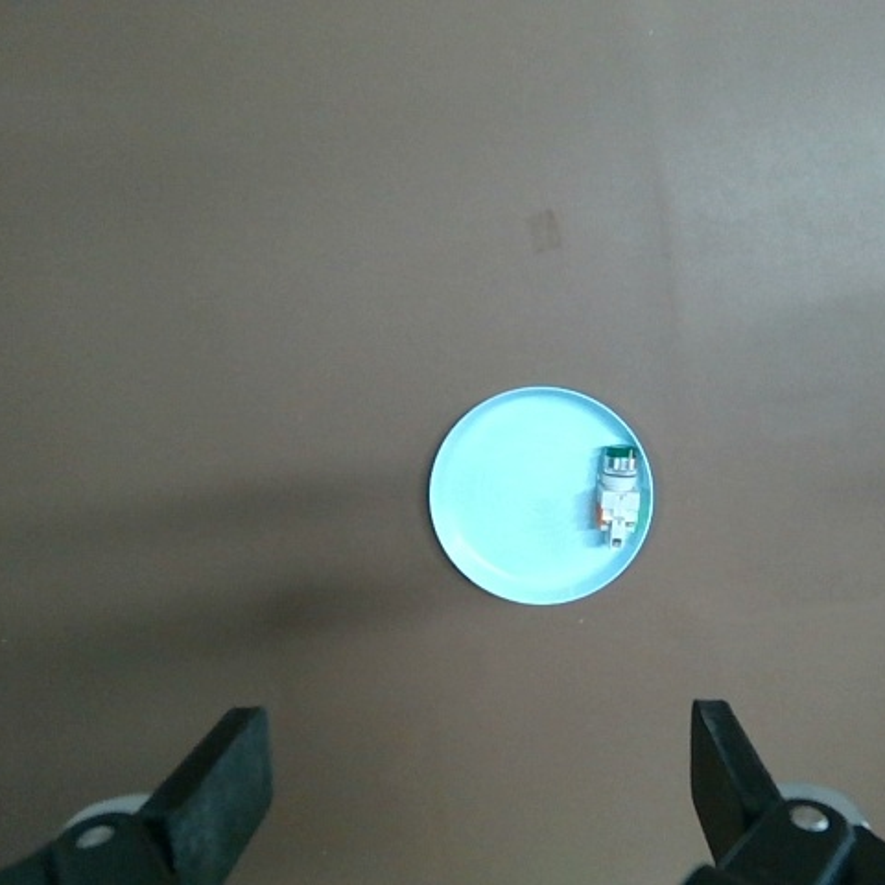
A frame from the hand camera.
[INFO] the light blue plate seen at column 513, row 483 offset from the gripper tips along pointing direction: 43.8 cm
